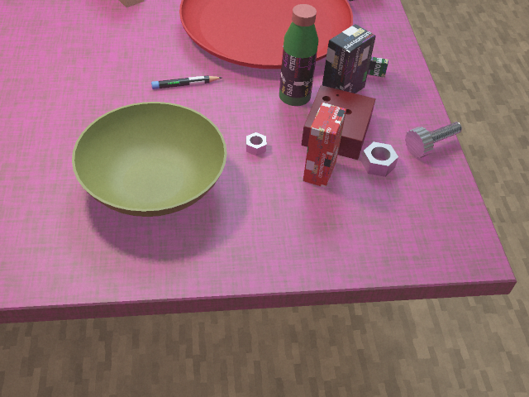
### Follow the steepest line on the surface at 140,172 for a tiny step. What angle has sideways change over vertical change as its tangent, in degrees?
90°

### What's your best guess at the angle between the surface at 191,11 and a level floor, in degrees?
30°

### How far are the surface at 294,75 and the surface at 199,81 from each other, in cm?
14 cm

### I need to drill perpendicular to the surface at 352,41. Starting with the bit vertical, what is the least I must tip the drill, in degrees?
0°

